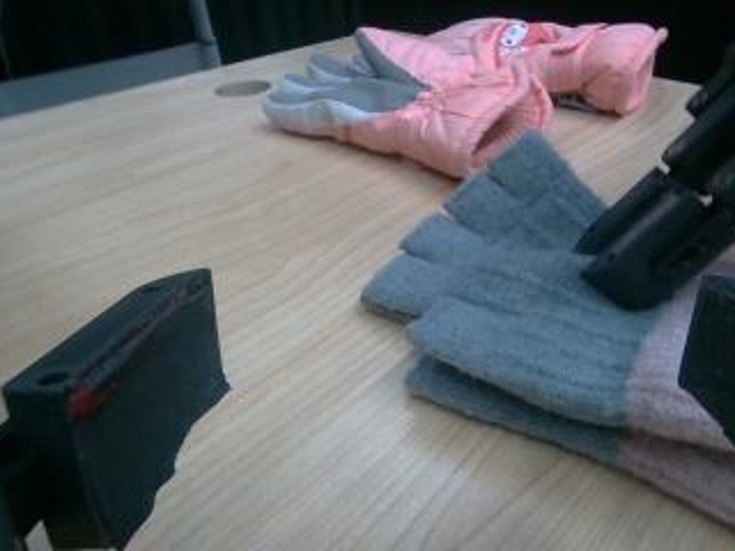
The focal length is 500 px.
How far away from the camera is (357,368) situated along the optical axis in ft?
0.573

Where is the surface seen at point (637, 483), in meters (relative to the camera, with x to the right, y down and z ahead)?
(0.074, 0.057, 0.131)

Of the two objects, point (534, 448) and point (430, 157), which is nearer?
point (534, 448)

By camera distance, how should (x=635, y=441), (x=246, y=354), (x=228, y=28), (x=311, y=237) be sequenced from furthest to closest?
(x=228, y=28) > (x=311, y=237) > (x=246, y=354) > (x=635, y=441)

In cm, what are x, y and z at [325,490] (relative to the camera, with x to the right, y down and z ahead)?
(-1.2, 6.0, 13.9)

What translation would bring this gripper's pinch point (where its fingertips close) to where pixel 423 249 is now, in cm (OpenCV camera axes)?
(0.5, -1.8, 8.7)

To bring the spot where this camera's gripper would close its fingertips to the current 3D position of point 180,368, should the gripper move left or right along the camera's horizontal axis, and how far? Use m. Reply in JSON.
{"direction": "left", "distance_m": 0.050}

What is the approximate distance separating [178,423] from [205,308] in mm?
21

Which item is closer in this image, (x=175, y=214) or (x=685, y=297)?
(x=685, y=297)

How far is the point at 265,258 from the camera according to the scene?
234mm

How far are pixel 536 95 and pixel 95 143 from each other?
0.995ft

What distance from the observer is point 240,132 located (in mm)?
367

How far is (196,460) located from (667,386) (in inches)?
5.12

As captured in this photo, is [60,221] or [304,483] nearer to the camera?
[304,483]

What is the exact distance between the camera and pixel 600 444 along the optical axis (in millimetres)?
135

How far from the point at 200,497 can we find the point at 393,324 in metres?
0.086

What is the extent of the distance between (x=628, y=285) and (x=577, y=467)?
0.188 ft

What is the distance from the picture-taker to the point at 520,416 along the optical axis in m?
0.145

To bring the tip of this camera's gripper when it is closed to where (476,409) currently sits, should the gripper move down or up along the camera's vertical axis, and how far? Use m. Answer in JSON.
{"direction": "down", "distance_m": 0.034}

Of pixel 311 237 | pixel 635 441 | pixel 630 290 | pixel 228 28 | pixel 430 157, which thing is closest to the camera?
pixel 635 441

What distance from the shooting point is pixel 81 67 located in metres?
1.287

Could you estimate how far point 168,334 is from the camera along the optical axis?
0.084 metres

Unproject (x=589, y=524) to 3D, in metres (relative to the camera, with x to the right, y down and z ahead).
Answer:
(0.057, 0.064, 0.124)

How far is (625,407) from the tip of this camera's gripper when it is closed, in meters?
0.057

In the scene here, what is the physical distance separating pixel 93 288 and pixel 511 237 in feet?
0.590

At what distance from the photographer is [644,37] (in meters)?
0.332

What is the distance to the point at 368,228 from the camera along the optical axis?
0.249 meters
